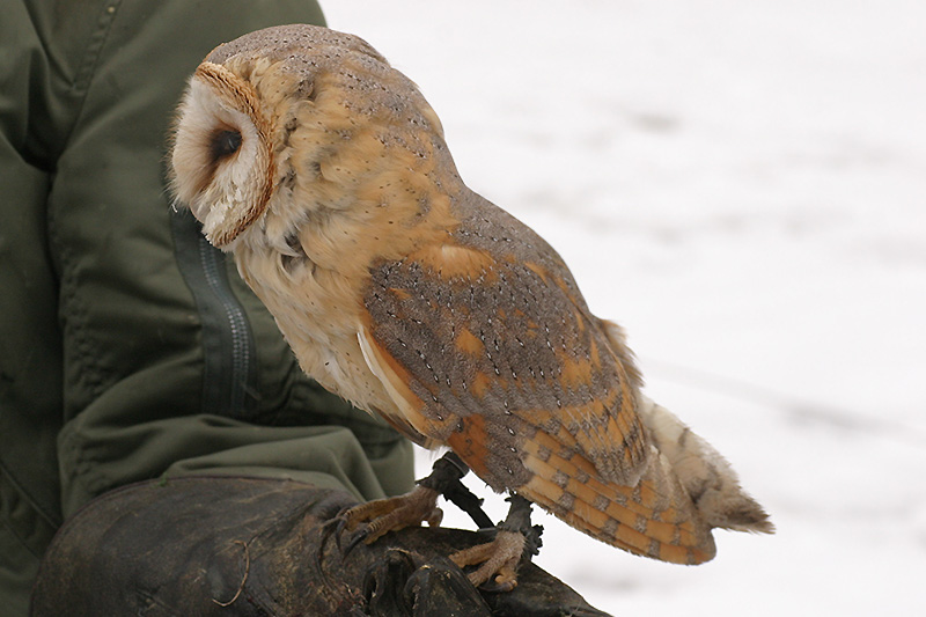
Prompt: How far does the camera sit from the worn leather glove?
Response: It's roughly 23.6 inches from the lens.

Prompt: In terms of distance from the camera, by what margin does pixel 35,482 exceed pixel 379,515?
Response: Something like 4.6 inches.

Prompt: Tell me if pixel 114,111 is beyond 12 inches from the camera. Return a boolean.
Response: true

Prompt: Depth to pixel 170,442, please.
Response: That's 27.0 inches.

